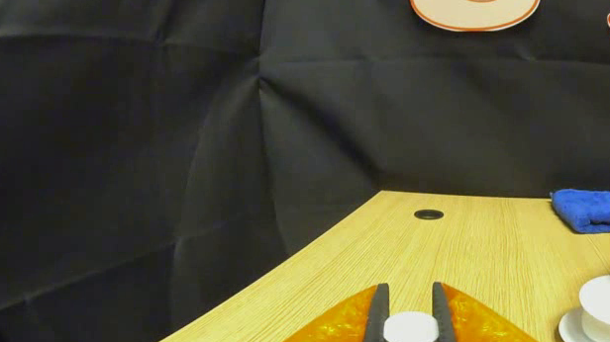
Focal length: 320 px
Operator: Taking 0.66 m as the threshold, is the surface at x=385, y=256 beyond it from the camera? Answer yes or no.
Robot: no
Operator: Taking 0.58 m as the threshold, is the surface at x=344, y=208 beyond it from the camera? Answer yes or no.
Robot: yes
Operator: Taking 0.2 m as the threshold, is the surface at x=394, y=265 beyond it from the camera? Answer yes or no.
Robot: yes
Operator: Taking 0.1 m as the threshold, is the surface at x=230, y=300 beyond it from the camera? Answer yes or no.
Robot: yes
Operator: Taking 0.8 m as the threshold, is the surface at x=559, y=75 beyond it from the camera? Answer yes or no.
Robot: no
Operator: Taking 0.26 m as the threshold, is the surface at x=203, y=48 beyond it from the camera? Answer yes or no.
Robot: yes
